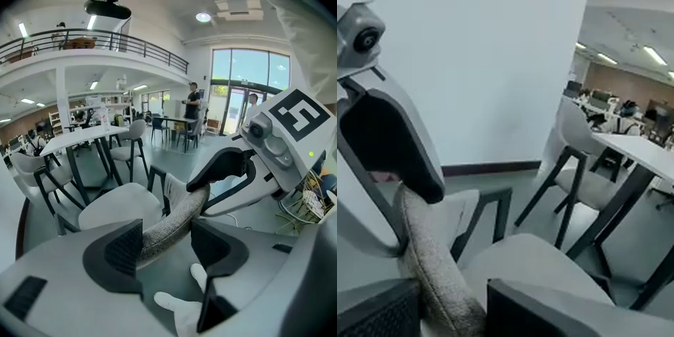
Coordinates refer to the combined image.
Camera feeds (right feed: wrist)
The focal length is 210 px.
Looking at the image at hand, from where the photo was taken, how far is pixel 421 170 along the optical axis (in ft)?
0.502

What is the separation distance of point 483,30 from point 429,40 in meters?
0.370

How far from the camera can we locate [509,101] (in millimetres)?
1676

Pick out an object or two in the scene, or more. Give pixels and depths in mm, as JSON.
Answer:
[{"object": "backrest", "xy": [443, 298], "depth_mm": 95}]

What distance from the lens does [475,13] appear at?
117.7 centimetres

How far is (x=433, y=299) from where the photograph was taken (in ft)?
0.307

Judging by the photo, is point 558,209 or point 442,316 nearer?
point 442,316

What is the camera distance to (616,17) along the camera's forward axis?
3.488m

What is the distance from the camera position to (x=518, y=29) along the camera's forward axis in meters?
1.409

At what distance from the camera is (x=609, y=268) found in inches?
48.03

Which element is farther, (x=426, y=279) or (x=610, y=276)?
(x=610, y=276)

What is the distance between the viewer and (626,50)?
4.979m

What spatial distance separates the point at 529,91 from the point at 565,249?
1.228m

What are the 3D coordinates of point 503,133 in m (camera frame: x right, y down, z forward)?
(-0.014, -0.292, 1.810)

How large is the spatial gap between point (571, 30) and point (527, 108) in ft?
2.575

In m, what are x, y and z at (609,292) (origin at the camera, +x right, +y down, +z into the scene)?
(0.592, 0.656, 1.057)

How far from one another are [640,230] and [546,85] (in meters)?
1.517

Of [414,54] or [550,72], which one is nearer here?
[414,54]
